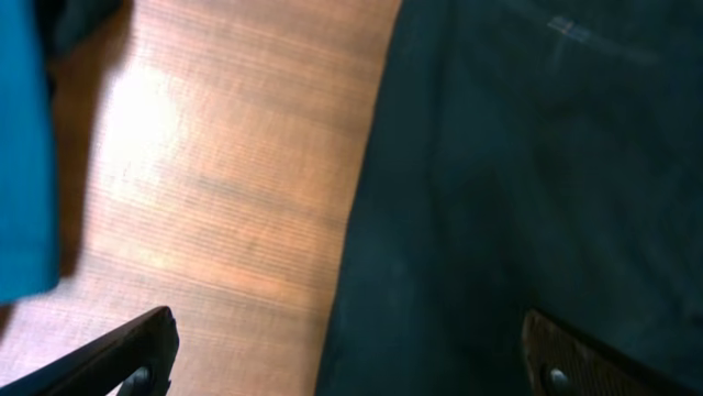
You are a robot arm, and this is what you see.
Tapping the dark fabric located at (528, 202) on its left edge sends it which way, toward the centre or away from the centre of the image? Away from the centre.
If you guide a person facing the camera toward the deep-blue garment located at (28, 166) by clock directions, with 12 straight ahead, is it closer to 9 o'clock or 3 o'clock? 3 o'clock.
